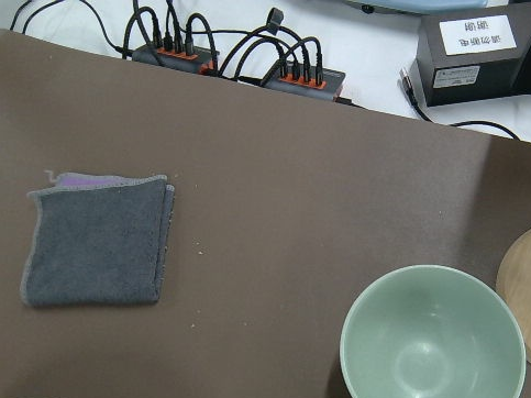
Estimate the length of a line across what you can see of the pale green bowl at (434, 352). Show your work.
Real size ≈ 13.4 cm
Opposite edges: (340, 356), (524, 356)
Apparent size = 524 − 340 = 184 px
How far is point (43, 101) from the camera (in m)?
0.537
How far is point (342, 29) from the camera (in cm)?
68.3
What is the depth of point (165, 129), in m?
0.518
